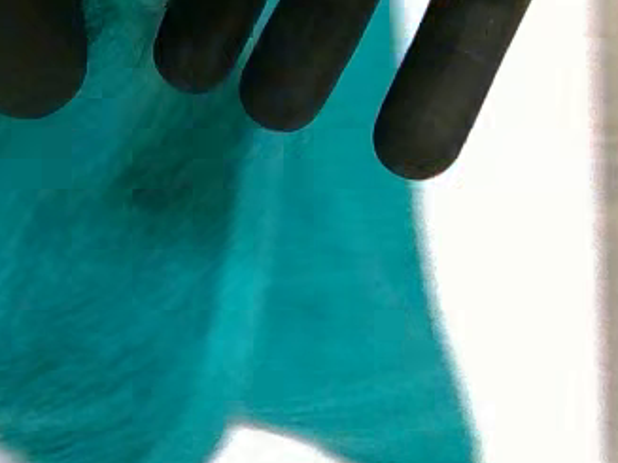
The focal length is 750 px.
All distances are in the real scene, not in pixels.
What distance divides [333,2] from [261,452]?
7.23 inches

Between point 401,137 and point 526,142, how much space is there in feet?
1.28

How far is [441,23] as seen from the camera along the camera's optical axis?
4.76 inches

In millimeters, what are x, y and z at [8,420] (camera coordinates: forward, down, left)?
(184, 48, 75)

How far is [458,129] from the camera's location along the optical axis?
0.404ft

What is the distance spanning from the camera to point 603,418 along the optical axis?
22.35 inches

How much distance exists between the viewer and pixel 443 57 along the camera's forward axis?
120 mm

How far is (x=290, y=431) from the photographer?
28.0 centimetres

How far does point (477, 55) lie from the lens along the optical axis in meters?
0.12

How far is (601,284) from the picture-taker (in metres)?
0.59

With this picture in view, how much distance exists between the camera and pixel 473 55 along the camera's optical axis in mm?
120

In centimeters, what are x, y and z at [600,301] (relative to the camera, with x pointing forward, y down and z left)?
(58.4, 4.8, -20.7)

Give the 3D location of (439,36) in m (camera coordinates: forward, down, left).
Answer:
(0.121, -0.031, -0.021)

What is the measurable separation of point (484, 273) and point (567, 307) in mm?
129

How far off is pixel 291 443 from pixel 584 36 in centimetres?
46.5

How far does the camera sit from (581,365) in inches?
21.34
